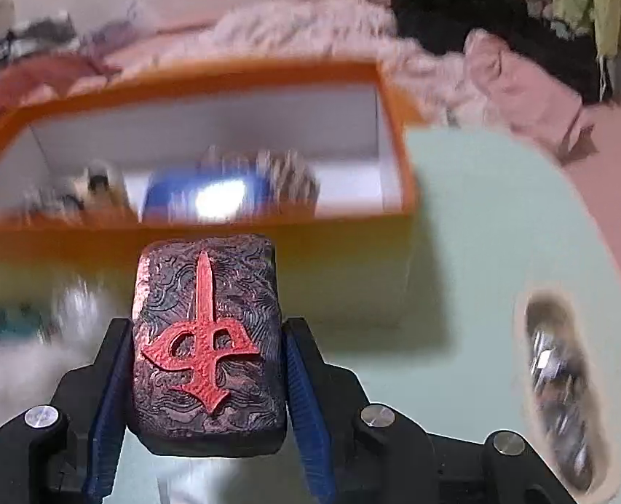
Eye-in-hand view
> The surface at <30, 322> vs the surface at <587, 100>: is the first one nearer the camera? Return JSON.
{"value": true}
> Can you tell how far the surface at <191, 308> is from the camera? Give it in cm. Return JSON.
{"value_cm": 10.9}
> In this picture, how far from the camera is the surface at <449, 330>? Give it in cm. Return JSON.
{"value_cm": 22.9}
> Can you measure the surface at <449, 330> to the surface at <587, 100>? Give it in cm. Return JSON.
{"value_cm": 117.8}
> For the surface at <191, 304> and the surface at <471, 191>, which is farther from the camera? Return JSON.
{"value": "surface at <471, 191>"}
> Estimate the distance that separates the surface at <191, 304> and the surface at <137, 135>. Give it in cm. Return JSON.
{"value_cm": 23.8}
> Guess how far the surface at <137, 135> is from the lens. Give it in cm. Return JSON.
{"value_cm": 30.4}
